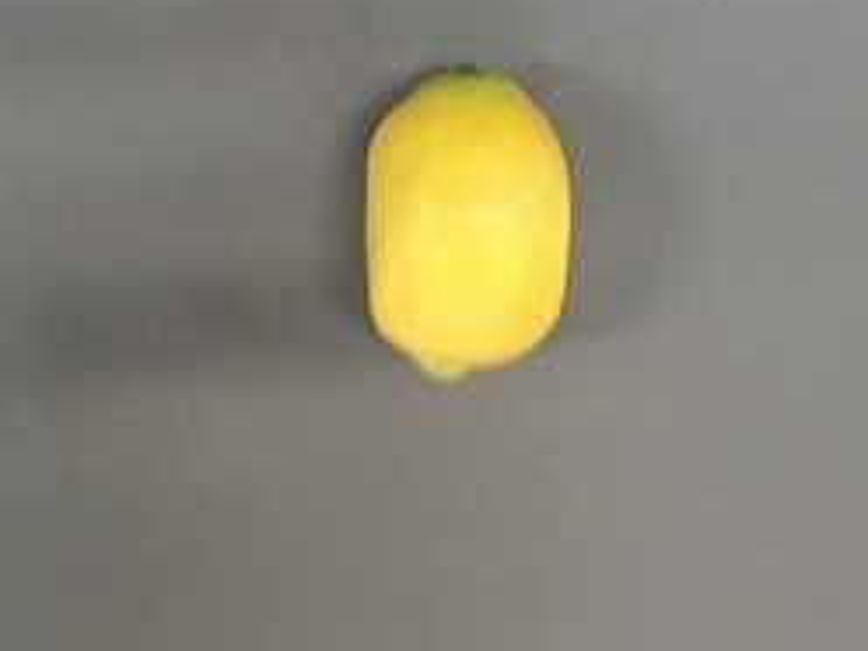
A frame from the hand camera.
Width of the lemon please. Tell me briefly.
I'd say 5.7cm.

length the lemon please
Tell me briefly.
About 8.9cm, I think.

depth from camera for the lemon
Tell me briefly.
Approximately 37.5cm.

